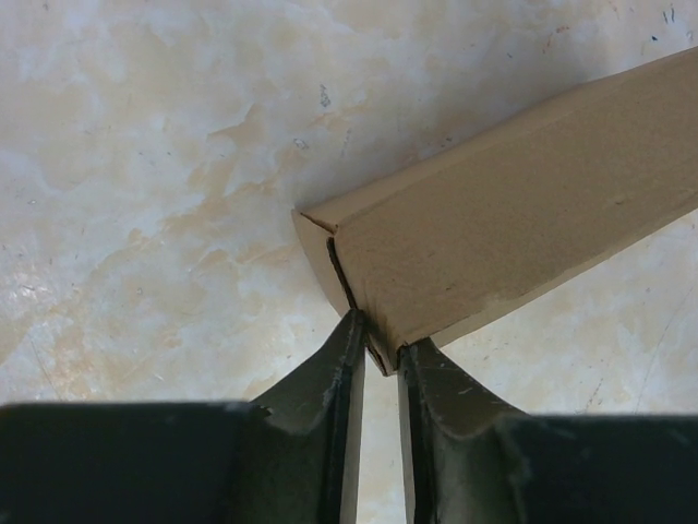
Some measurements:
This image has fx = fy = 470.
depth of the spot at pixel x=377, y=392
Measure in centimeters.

approx. 25.9 centimeters

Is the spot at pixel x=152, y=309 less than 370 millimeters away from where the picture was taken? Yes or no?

yes

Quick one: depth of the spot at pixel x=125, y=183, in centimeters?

approx. 21.7 centimeters

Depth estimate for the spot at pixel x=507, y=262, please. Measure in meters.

approx. 0.129 meters

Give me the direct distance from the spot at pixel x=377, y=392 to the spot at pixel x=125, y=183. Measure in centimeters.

approx. 16.3 centimeters

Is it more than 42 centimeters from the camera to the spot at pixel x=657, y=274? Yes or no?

no

